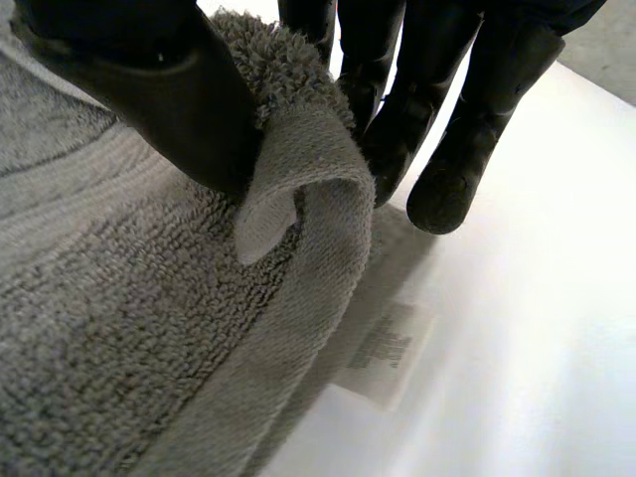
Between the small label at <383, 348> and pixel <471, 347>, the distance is 4.3 centimetres.
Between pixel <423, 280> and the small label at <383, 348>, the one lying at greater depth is pixel <423, 280>.
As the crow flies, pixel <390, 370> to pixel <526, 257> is 11.7 centimetres.
